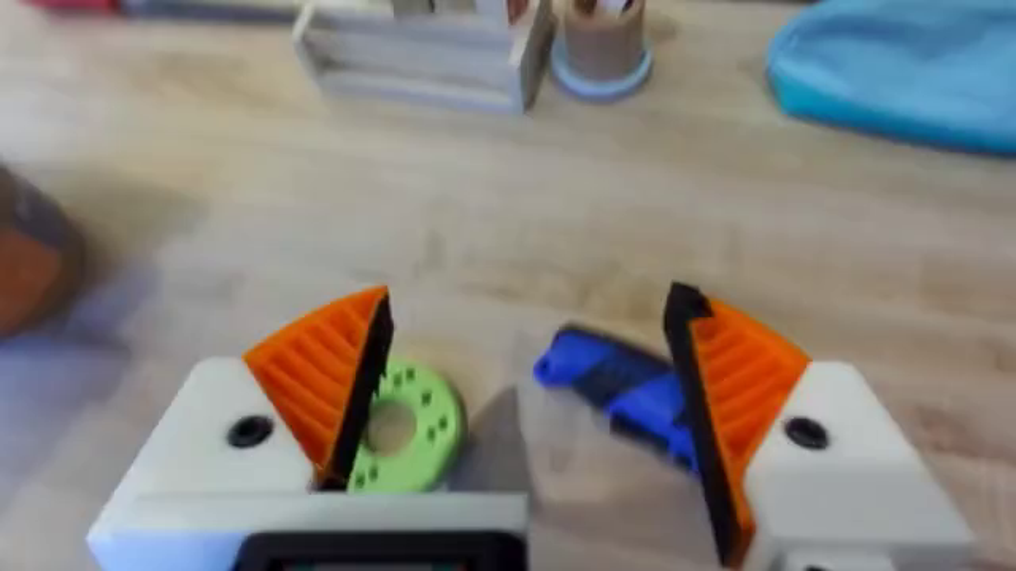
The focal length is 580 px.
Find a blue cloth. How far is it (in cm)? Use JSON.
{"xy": [905, 72], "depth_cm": 39.0}
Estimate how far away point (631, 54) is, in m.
0.43
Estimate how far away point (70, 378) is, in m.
0.40
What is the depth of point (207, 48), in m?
0.52
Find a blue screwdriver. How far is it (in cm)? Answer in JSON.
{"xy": [618, 395], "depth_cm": 32.9}
